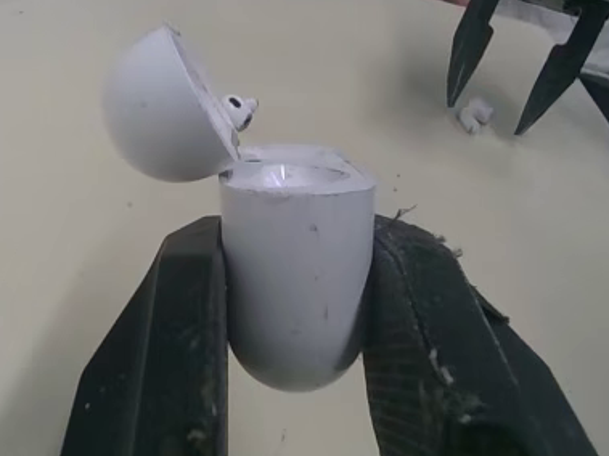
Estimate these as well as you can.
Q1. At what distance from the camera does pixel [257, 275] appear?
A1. 77 mm from the camera.

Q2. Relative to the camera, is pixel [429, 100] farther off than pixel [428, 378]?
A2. Yes.

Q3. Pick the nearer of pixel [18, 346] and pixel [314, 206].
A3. Pixel [314, 206], by the look of it.

